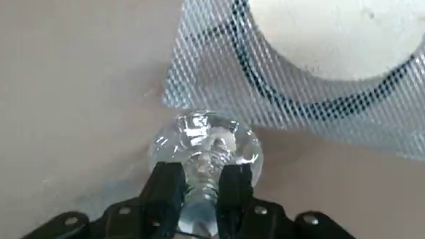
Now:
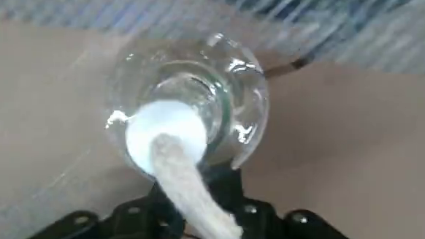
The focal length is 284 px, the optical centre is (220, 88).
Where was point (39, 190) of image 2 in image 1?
[108, 183]
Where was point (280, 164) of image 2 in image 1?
[284, 176]
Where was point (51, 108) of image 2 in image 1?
[123, 124]
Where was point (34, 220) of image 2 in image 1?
[102, 205]
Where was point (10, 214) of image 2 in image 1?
[85, 199]
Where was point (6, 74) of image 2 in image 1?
[94, 98]
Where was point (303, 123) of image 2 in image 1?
[302, 148]
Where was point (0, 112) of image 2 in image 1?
[86, 124]
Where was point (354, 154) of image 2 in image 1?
[337, 173]
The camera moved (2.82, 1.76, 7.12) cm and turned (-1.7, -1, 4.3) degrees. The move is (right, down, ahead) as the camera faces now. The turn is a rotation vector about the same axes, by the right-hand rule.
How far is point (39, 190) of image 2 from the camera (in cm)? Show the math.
In image 1: (108, 183)
Lens distortion: small
Corrected for the turn = (108, 183) rotated by (1.7, 1, -4.3) degrees = (122, 181)
Disparity in x = 122 - 39 = 83 px
Pixels from centre = 122 - 220 = -98 px
Depth = (focal length * move right - pixels from centre * move ahead) / disparity = (284 * 2.82 - (-98) * 7.12) / 83 = (800.88 - (-697.76)) / 83 = 1498.64 / 83 = 18.1 cm
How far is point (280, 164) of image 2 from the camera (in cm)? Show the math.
In image 1: (284, 176)
Lens distortion: small
Corrected for the turn = (284, 176) rotated by (1.7, 1, -4.3) degrees = (295, 162)
Disparity in x = 295 - 280 = 15 px
Pixels from centre = 295 - 220 = 75 px
Depth = (focal length * move right - pixels from centre * move ahead) / disparity = (284 * 2.82 - 75 * 7.12) / 15 = (800.88 - 534) / 15 = 266.88 / 15 = 17.8 cm
